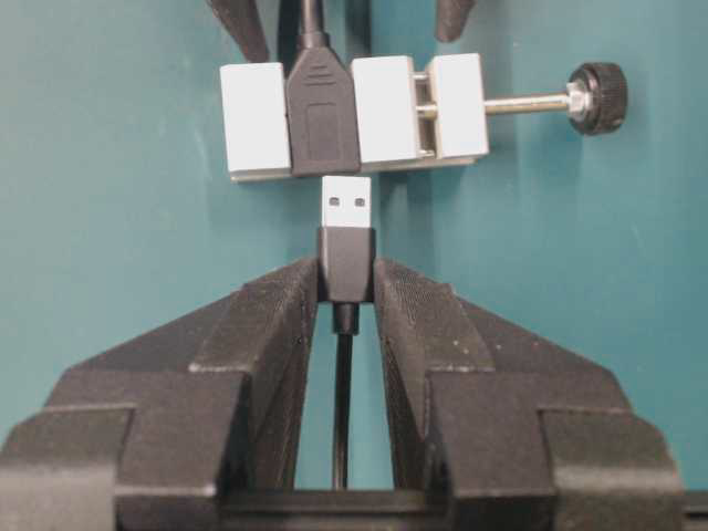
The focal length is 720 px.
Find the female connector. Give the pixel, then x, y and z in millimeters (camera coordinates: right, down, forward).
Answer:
(325,121), at (-6, -38, 179)

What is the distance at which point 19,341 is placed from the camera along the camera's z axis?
18.7 cm

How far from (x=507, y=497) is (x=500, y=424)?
1.0cm

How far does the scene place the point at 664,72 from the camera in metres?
0.214

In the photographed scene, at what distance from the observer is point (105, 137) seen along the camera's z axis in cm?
19.1

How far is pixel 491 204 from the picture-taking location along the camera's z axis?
20.6 cm

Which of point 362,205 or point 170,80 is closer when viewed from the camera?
point 362,205

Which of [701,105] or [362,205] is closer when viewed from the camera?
[362,205]

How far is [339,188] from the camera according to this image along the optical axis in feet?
0.555

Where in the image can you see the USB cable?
(345, 239)

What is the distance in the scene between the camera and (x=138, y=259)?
0.191 metres

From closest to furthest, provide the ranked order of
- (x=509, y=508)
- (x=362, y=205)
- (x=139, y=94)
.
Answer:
(x=509, y=508) → (x=362, y=205) → (x=139, y=94)

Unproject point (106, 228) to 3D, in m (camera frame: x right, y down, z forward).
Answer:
(-0.064, -0.013, 0.190)

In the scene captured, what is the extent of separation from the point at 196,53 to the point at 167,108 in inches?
0.67

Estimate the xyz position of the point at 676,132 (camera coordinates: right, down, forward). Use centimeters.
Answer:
(9.7, -4.3, 21.4)

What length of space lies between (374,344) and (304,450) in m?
0.035

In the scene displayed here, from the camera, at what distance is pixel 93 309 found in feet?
0.622

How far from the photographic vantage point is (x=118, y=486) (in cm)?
6.7

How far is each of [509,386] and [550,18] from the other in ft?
0.520
